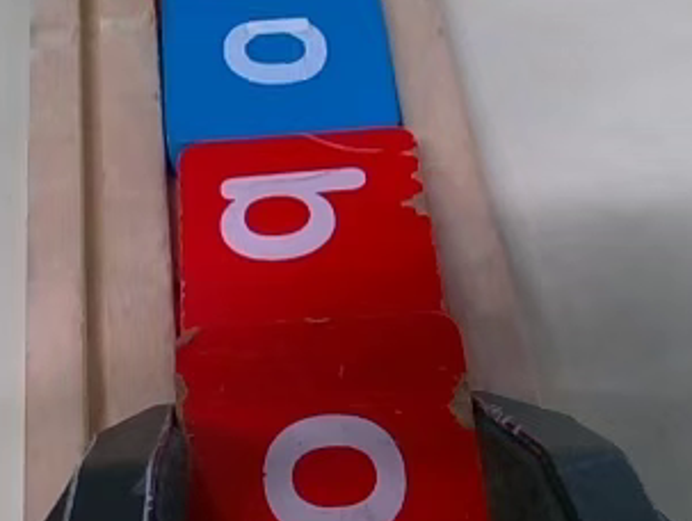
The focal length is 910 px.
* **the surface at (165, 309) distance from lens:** 11.0 centimeters
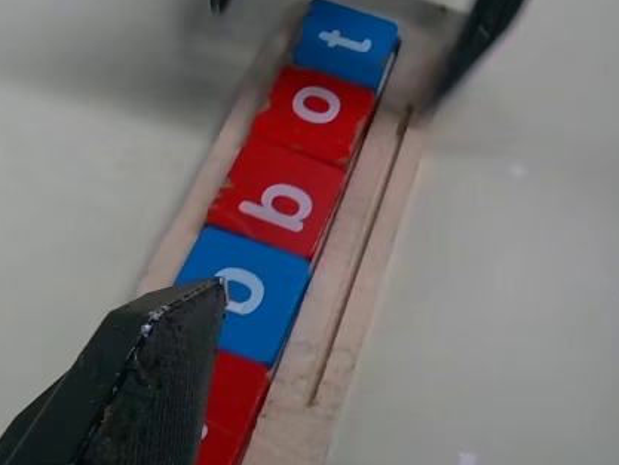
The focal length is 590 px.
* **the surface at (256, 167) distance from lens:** 18.1 centimeters
